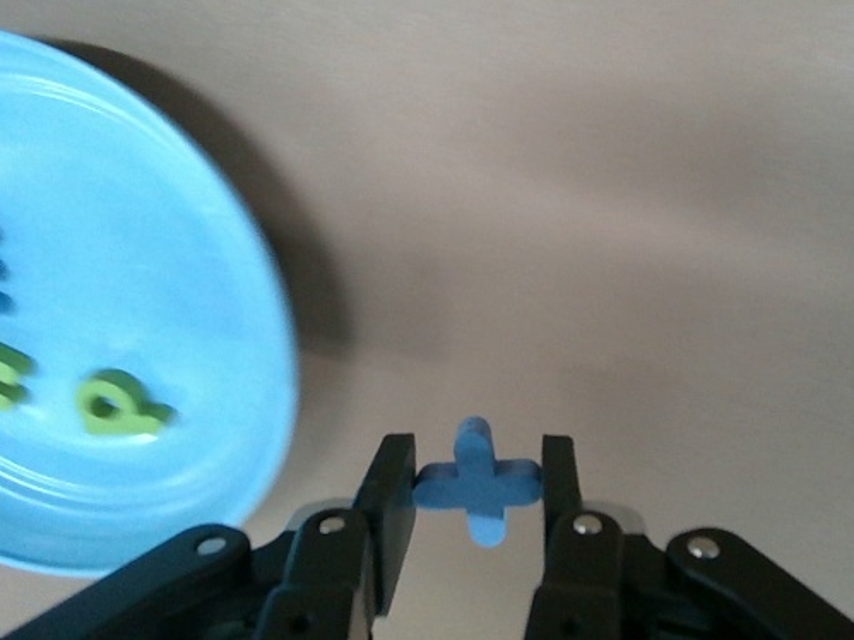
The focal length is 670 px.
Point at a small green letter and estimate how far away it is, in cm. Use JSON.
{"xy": [113, 402], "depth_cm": 24.8}
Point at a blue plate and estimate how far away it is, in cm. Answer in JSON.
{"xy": [125, 303], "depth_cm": 23.6}
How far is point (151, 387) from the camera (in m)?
0.24
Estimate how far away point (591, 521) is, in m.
0.12
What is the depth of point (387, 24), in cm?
20.2
